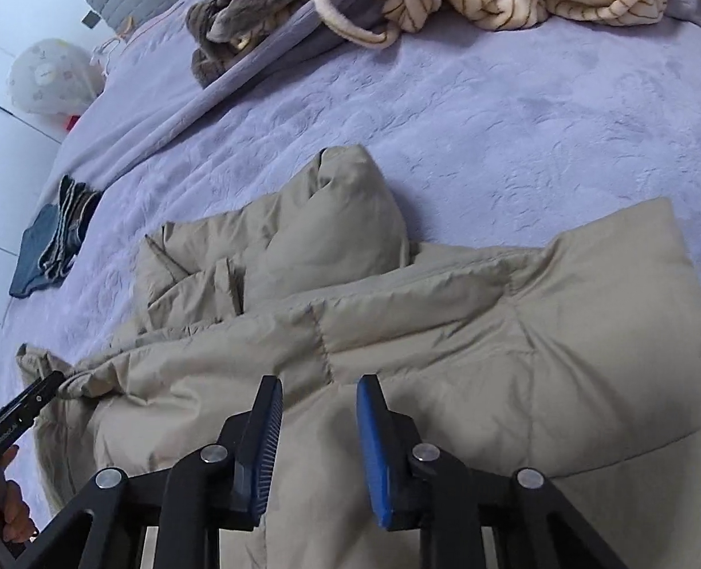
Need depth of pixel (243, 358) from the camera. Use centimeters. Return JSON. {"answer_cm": 15.7}
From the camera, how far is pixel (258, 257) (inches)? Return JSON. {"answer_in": 8.3}
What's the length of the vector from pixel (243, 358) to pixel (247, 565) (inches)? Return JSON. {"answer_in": 4.8}
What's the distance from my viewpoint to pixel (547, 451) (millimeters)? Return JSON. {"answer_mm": 121}
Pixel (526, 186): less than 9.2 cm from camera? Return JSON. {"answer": false}
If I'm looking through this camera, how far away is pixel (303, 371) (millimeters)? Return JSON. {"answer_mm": 152}
